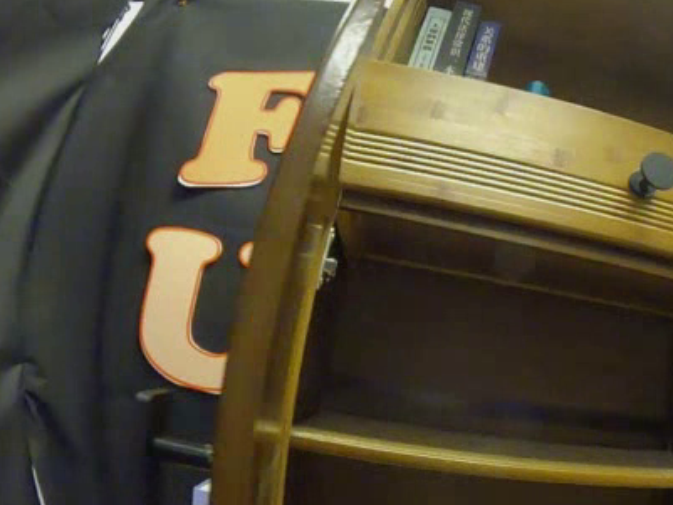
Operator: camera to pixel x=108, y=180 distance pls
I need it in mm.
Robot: 905
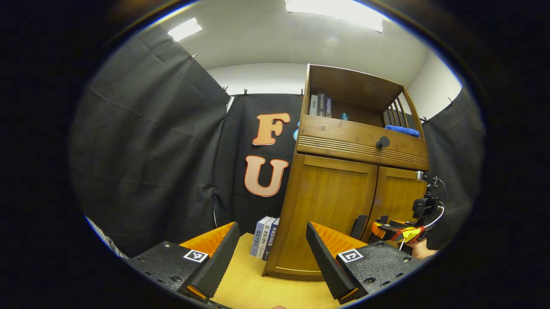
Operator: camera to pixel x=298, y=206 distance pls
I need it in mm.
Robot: 402
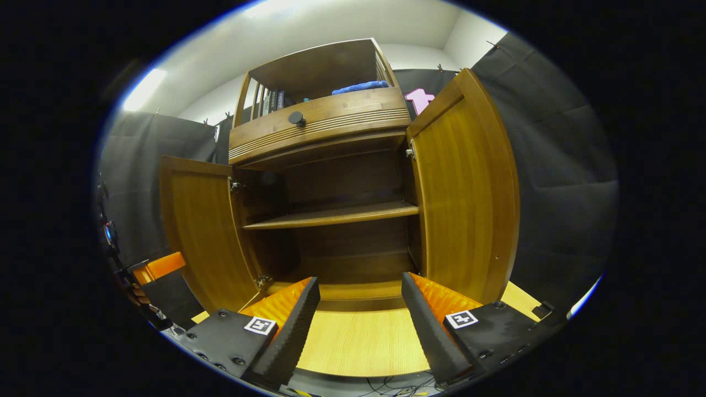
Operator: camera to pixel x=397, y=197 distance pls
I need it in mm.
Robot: 781
